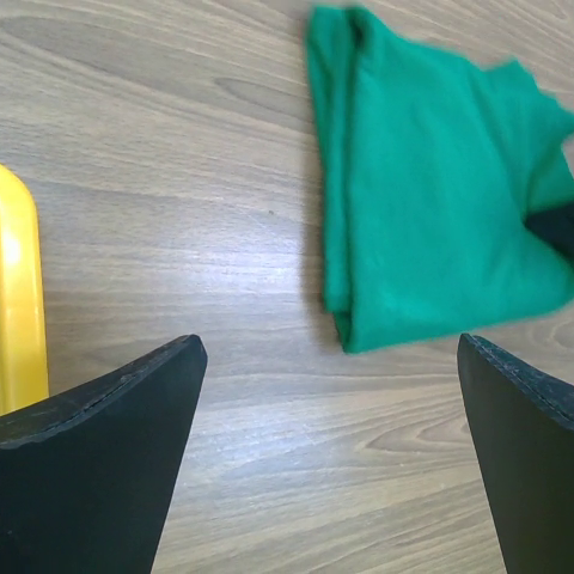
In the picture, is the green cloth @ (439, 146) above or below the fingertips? above
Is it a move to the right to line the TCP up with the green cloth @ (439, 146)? yes
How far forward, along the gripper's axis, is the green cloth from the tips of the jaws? 21.2 cm
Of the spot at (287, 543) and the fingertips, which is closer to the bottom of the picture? the spot at (287, 543)
